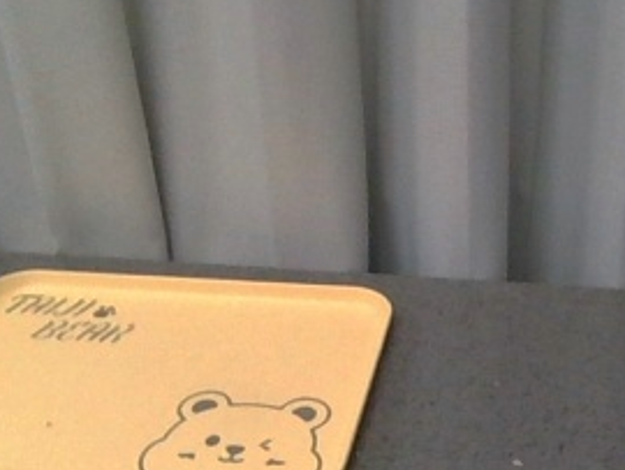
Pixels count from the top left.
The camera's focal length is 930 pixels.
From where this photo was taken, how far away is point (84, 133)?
roughly 0.709 metres

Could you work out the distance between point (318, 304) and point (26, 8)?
roughly 0.280 metres

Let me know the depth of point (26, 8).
roughly 0.661 metres

